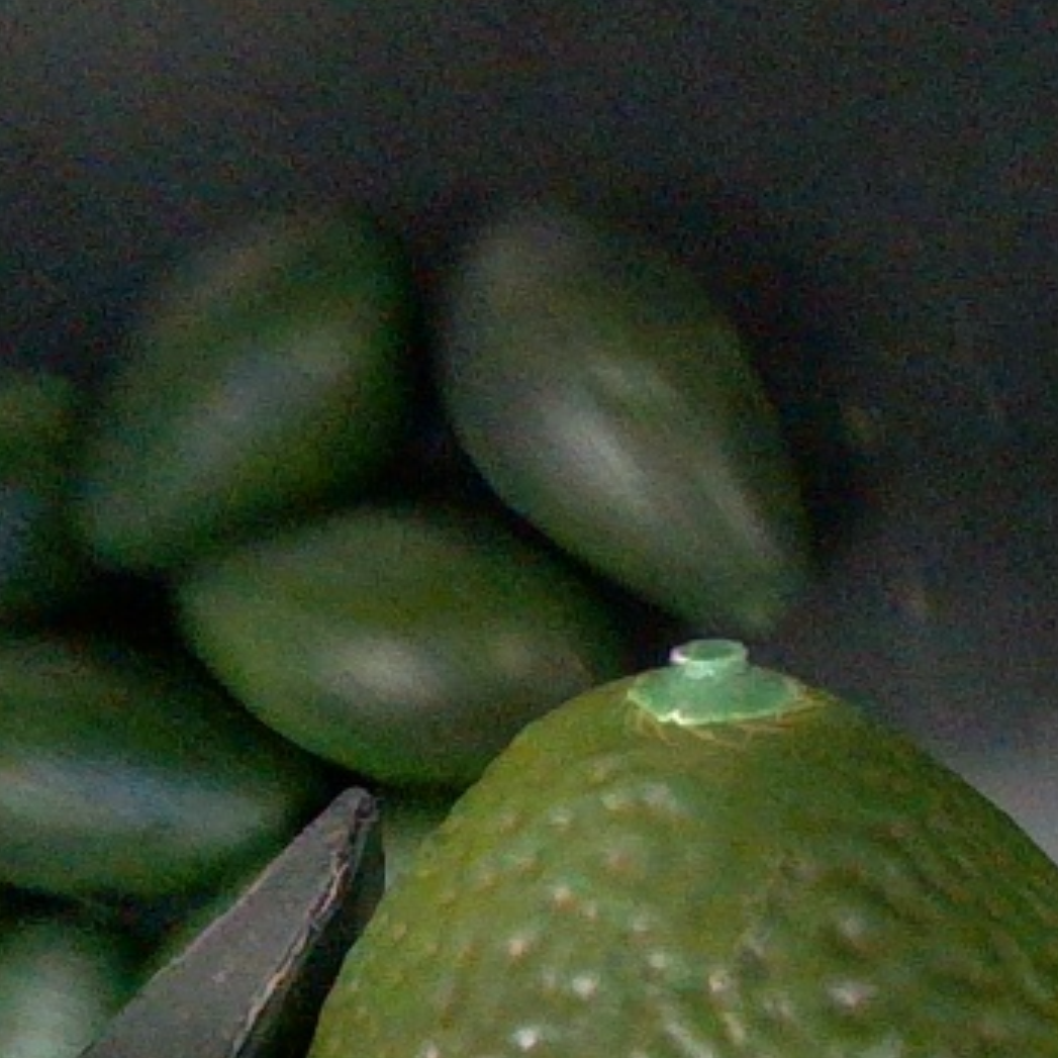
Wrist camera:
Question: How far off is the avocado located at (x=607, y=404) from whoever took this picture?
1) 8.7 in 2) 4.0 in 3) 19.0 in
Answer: 1)

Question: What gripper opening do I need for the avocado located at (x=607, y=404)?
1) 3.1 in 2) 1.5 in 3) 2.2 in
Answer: 3)

